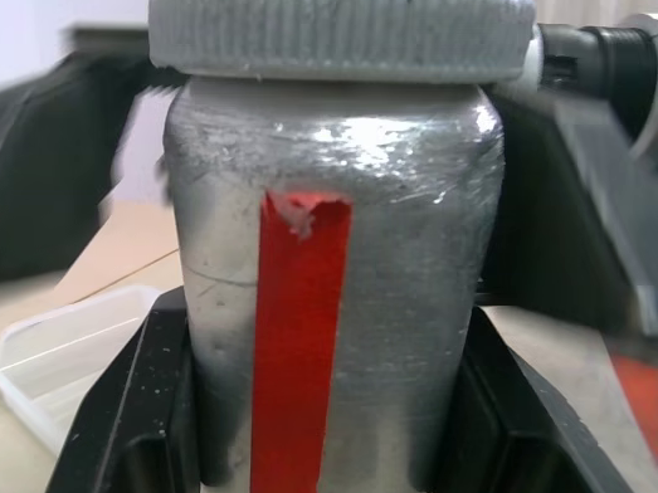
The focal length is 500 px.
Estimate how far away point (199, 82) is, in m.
0.061
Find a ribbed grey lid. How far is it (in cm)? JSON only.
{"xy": [342, 28], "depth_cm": 5.2}
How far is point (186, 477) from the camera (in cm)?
6.5
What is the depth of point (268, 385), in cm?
6.1
